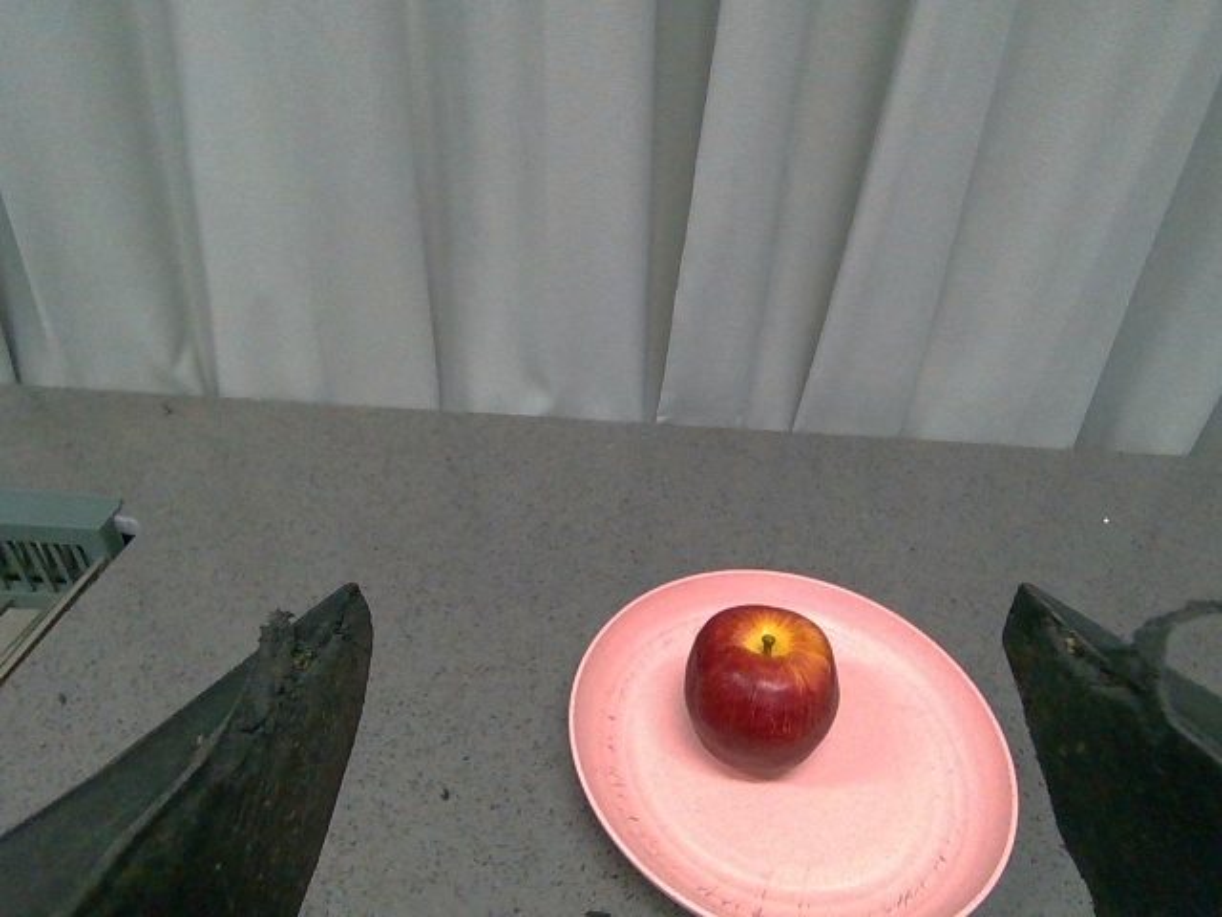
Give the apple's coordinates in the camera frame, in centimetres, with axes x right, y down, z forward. (7.1, 10.2, 35.5)
